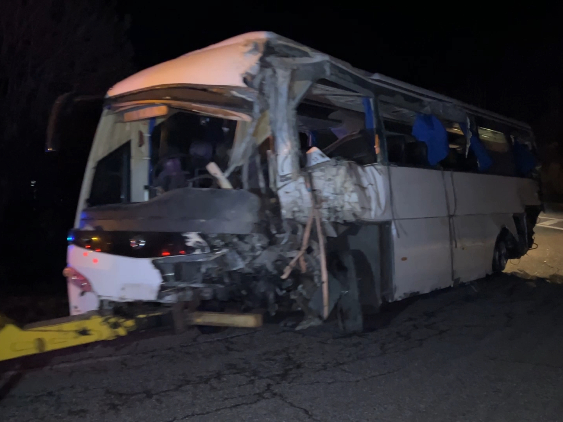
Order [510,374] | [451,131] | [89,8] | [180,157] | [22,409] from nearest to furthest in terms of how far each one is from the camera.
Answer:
[22,409] → [510,374] → [180,157] → [451,131] → [89,8]

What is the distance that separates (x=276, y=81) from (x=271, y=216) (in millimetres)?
1350

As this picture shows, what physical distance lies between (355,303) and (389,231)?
3.32ft

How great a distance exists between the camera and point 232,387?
5244 mm

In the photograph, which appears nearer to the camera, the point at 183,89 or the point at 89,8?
the point at 183,89

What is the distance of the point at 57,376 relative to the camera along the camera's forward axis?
5530 mm

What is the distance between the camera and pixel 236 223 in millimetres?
5741

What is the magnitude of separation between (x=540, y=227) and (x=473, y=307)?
1577 centimetres

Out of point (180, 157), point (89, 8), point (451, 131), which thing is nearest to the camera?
point (180, 157)

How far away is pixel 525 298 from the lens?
9.25 meters

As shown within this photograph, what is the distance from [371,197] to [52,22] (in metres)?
9.39

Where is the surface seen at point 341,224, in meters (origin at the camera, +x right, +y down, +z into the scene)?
(0.68, 0.15, 6.68)

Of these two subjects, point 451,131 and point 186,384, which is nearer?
point 186,384

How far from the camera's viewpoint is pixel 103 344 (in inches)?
268

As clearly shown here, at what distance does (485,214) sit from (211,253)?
598cm

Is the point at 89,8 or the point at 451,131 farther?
the point at 89,8

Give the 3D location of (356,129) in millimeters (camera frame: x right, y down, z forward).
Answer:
(1077, -1175, 8567)

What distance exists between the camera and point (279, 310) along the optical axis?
20.6 ft

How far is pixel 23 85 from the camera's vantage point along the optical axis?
12215mm

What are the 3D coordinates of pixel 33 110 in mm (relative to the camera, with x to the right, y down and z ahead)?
(-5424, -2205, 12541)

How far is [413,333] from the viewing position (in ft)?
23.7

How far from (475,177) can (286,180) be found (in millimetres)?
4934

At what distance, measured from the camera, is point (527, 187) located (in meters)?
12.3
